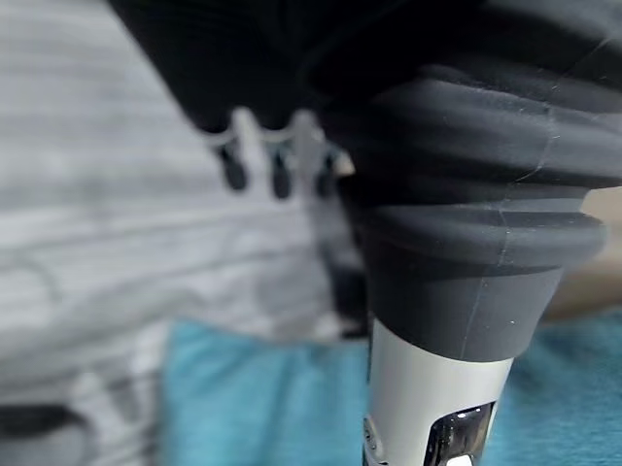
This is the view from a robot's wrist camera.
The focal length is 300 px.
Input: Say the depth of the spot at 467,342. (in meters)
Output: Looks like 0.080 meters.
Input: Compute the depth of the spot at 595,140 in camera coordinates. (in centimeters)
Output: Roughly 6.2 centimeters from the viewpoint.
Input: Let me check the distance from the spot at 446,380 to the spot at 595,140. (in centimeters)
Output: Looks like 6.6 centimeters.
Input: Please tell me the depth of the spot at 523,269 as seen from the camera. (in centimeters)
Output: 7.0 centimeters or so.
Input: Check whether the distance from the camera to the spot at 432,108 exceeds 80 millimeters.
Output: No
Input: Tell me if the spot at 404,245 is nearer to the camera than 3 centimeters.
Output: No
